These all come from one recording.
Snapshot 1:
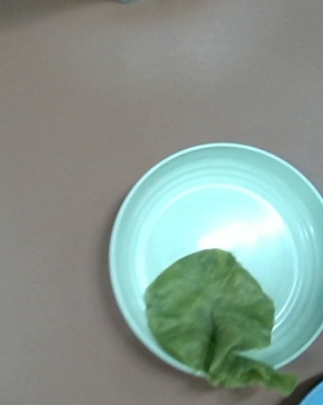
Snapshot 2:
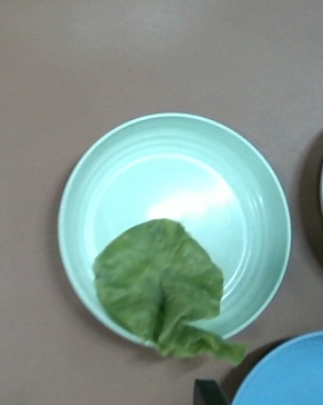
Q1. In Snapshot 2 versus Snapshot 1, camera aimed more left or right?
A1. right

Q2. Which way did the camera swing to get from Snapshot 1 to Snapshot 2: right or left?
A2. right

